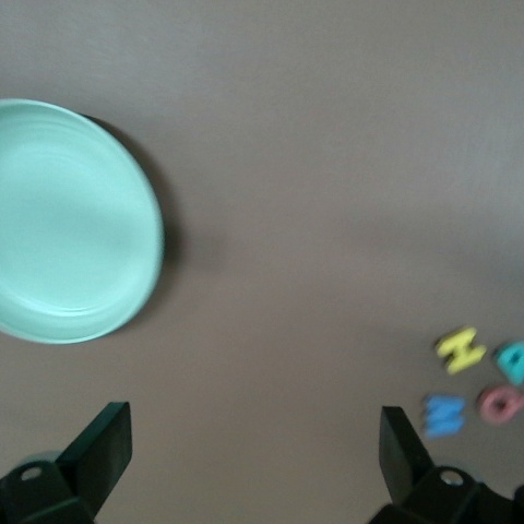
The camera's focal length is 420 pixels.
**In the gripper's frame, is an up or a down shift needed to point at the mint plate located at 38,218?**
up

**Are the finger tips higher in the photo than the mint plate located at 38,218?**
no

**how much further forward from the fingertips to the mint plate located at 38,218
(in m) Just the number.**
0.202

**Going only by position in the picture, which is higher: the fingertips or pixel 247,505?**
the fingertips

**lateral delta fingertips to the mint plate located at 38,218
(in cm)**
19.8 left

